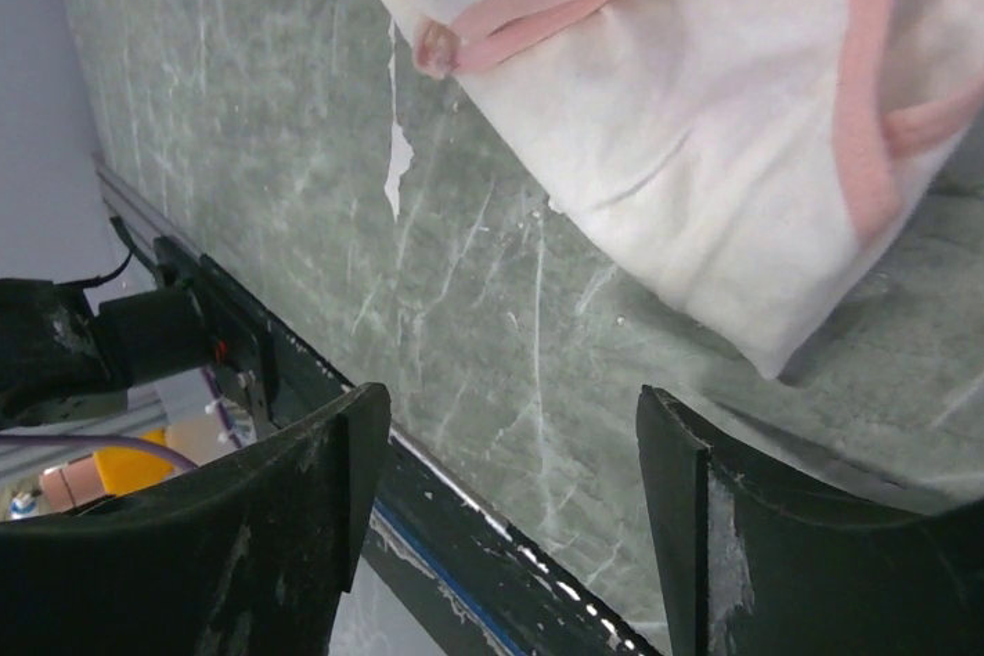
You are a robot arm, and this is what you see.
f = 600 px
Prompt: Are the gripper fingertips closer than 3 centimetres to the garment @ (735, 125)?
Response: No.

